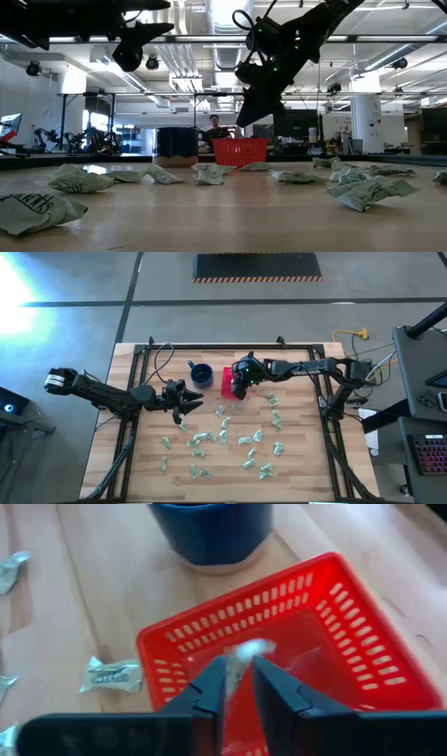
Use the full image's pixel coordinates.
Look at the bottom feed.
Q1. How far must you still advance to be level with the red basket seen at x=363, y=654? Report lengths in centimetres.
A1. ~4.7 centimetres.

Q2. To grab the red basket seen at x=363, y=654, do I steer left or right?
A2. Right.

